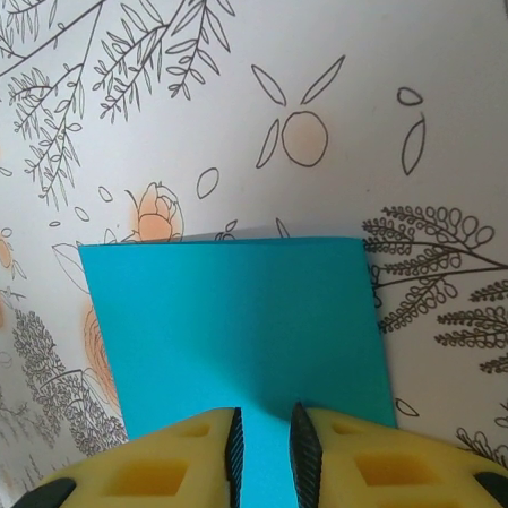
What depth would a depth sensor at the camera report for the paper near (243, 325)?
About 4 inches
